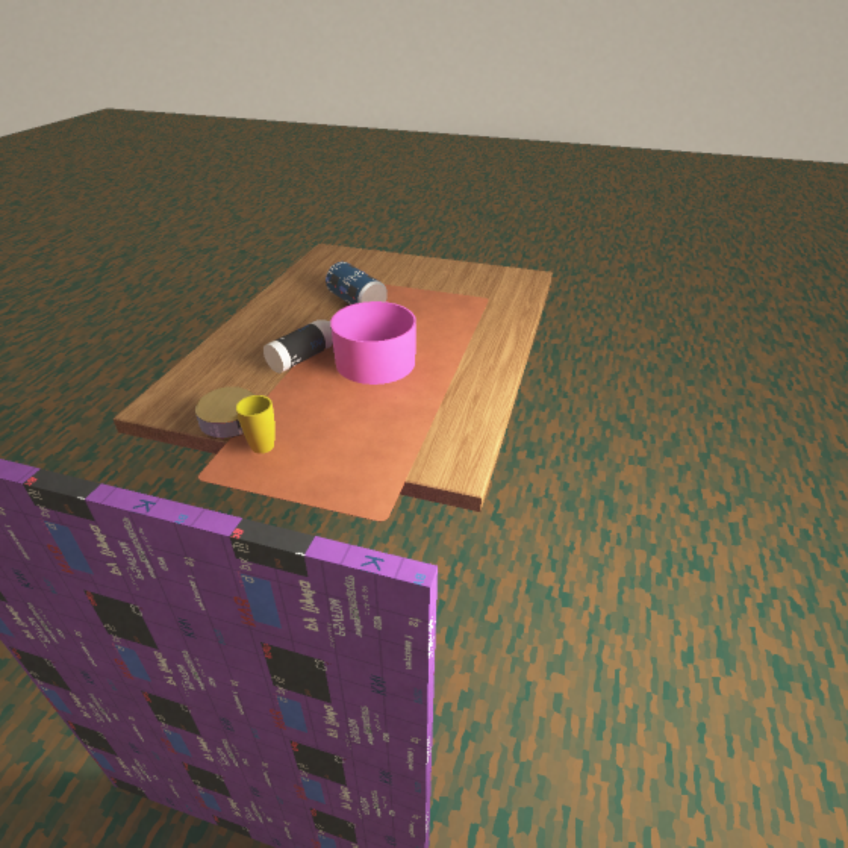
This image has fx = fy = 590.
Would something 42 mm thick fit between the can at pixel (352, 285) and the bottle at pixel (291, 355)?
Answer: yes
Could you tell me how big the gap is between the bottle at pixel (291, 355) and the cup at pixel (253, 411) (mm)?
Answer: 150
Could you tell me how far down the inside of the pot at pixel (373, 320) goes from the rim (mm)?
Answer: 74
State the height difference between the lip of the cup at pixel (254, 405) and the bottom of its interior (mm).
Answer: 62
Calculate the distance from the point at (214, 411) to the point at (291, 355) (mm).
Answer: 172
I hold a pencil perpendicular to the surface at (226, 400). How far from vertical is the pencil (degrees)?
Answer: 0
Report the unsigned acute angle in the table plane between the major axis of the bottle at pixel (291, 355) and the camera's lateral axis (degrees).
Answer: 50
